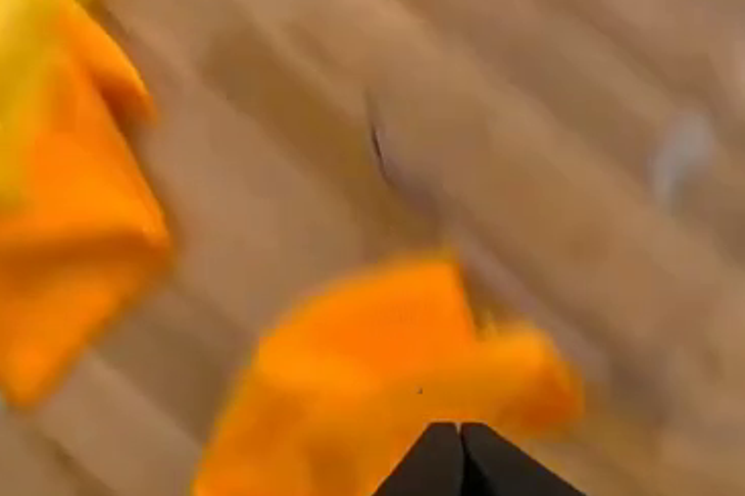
Which side edge of the frame is the orange microfiber towel at (x=70, y=254) closest to: left or right? left
Mirror this picture across its horizontal midline: is the orange microfiber towel at (x=70, y=254) now left or right of centre? left
